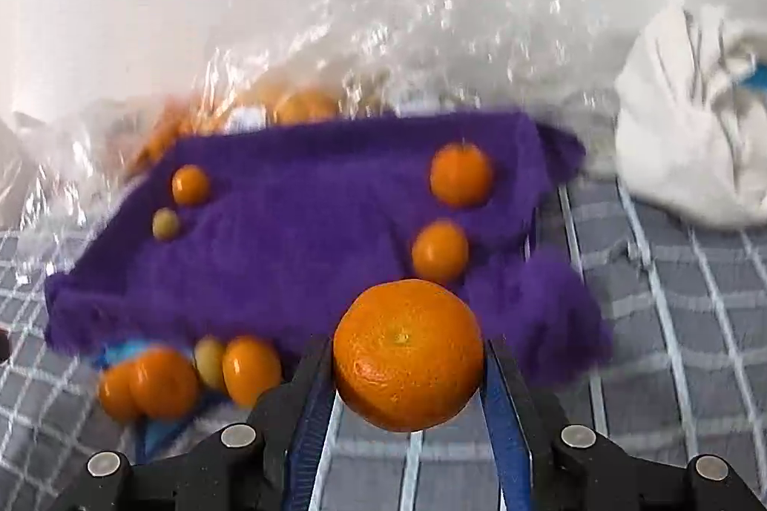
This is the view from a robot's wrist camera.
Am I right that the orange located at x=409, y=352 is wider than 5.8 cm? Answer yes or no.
no
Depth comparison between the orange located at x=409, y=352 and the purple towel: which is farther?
purple towel
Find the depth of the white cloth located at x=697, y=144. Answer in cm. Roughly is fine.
23
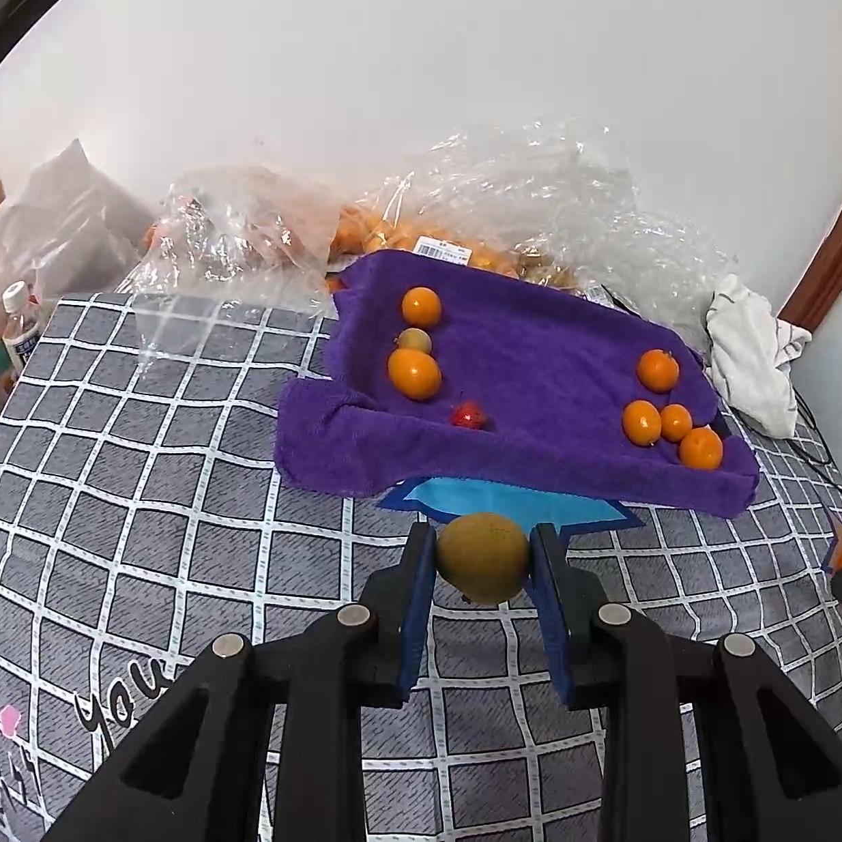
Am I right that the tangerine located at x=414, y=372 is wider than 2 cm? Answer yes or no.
yes
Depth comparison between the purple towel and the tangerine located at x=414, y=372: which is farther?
purple towel
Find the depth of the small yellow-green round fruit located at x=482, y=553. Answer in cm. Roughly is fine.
11
